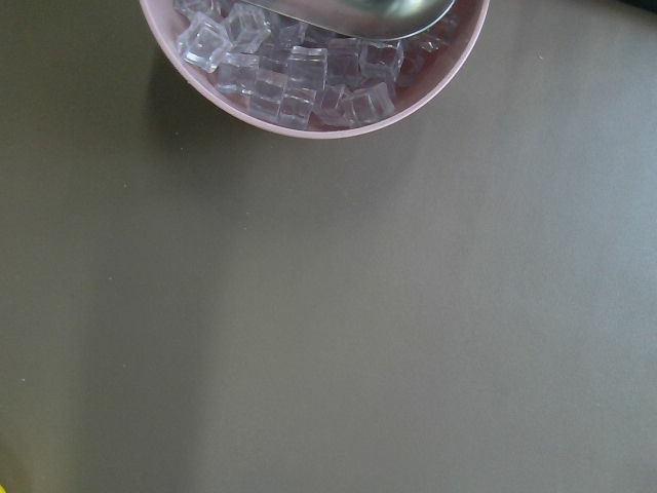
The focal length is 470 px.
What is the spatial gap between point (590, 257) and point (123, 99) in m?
0.378

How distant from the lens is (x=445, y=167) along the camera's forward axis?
36.7 centimetres

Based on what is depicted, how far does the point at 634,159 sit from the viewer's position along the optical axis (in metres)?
0.383

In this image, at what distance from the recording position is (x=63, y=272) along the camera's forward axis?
34.0cm

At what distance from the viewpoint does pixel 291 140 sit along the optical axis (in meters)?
0.355

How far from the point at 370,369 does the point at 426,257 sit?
96mm

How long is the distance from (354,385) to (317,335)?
0.159ft

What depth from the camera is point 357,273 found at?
362 millimetres

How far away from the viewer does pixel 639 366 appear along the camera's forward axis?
0.386 metres

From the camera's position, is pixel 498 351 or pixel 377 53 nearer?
pixel 377 53

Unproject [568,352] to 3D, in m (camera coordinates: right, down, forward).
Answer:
(0.191, 0.086, 0.380)

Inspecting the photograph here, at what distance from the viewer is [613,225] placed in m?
0.382

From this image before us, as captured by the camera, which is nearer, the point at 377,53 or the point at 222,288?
the point at 377,53

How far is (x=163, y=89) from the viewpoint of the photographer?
0.345 metres

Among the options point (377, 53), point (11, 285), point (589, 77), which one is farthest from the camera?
point (589, 77)

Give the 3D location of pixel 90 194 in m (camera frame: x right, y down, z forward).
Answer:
(-0.172, -0.036, 0.341)

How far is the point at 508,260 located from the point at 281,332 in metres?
0.185

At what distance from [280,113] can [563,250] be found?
0.808 ft

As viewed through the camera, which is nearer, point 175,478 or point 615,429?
point 175,478

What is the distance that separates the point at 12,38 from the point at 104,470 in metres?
0.317

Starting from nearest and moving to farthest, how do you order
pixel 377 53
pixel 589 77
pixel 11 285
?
1. pixel 377 53
2. pixel 11 285
3. pixel 589 77

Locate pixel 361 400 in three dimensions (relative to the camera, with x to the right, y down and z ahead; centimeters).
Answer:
(2.5, 11.9, 36.4)

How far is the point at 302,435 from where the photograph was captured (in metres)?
0.360
